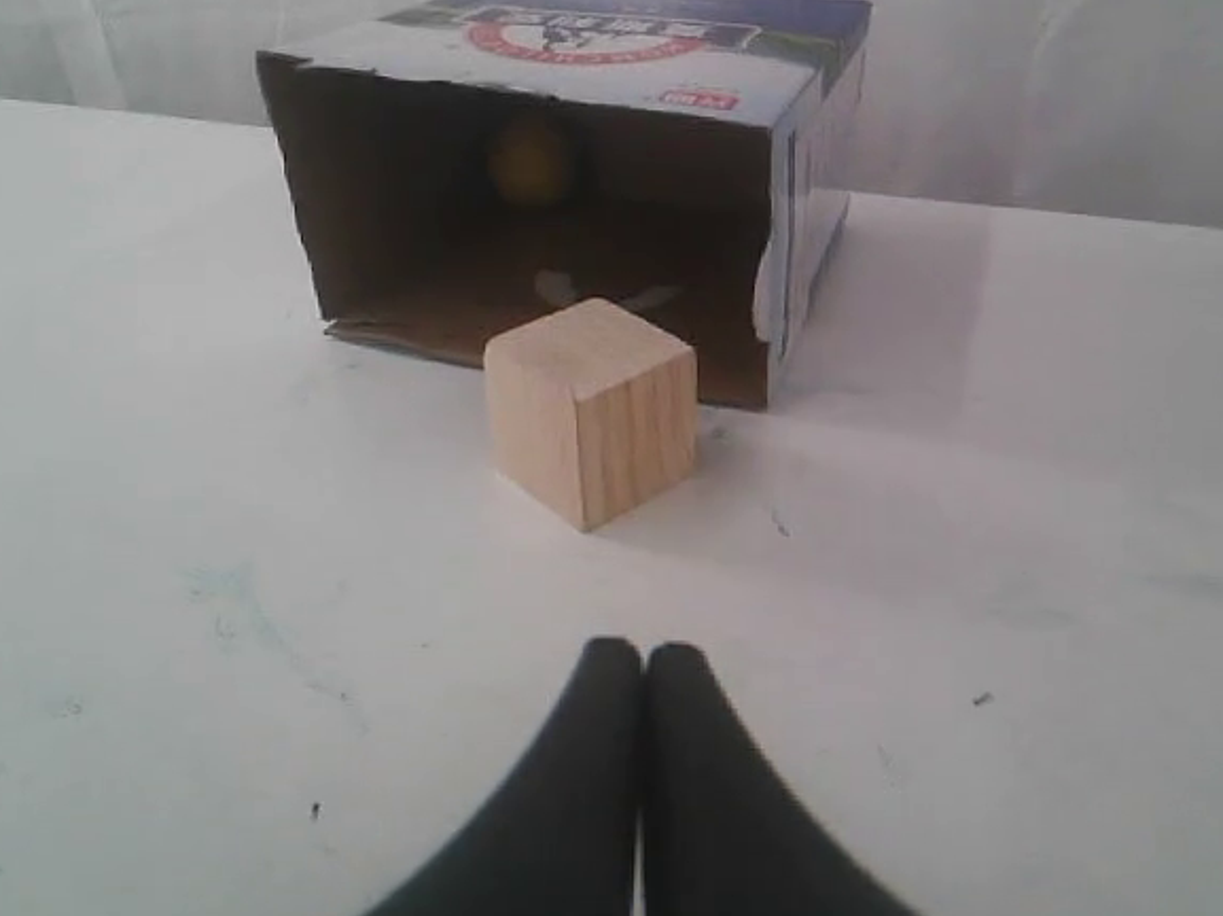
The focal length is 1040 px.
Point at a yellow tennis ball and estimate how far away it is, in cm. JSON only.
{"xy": [530, 160], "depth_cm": 64.3}
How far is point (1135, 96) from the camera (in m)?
0.677
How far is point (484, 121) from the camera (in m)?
0.629
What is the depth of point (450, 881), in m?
0.071
